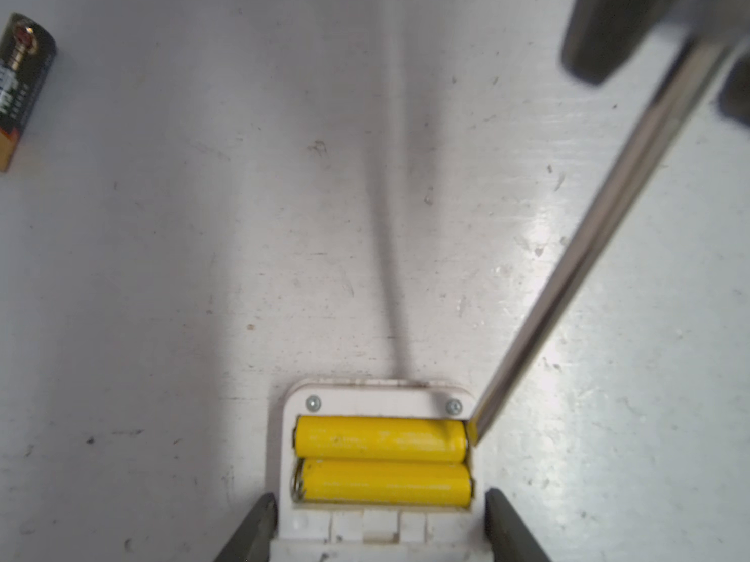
Query: From the camera's view, which side of the white plastic remote control faces away from the black-and-gold battery located at (5,92), right or left, so a sideways reach there won't hit the black-and-gold battery located at (5,92)?
Result: Right.
Query: Treating the picture as a map oriented with north at the top, which is further south: the black-and-gold battery located at (5,92) or the white plastic remote control?
Result: The white plastic remote control.
Query: If the wrist rolled 180 degrees so the camera is upside down, would the white plastic remote control show up to the left or right of the black-and-gold battery located at (5,92)?
Result: Left.
Query: Compared with the black-and-gold battery located at (5,92), does the white plastic remote control have more room between it and the photo's top edge?
Result: Yes.
